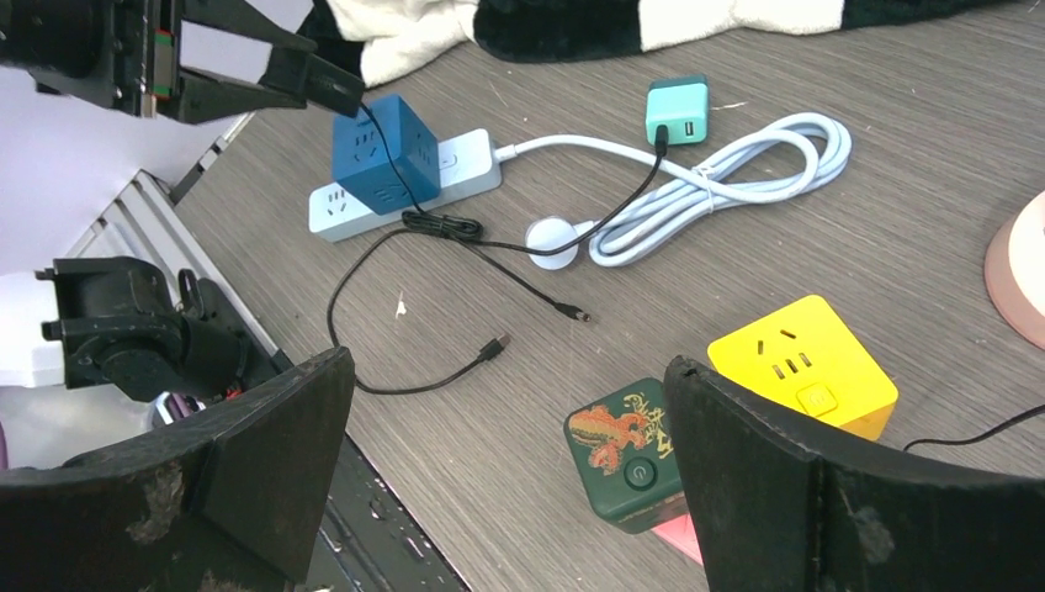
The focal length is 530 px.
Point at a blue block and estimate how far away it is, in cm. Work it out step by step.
Position in the image: (360, 167)
Opposite edges: (332, 171), (436, 139)
Apparent span = sqrt((436 - 332)^2 + (171 - 139)^2) = 109 px
True span ≈ 8.5 cm
Distance from the camera = focal length * true span / apparent span = 530 * 8.5 / 109 = 41.3 cm
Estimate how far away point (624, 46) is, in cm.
41.8
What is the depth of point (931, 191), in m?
0.322
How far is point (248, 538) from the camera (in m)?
0.093
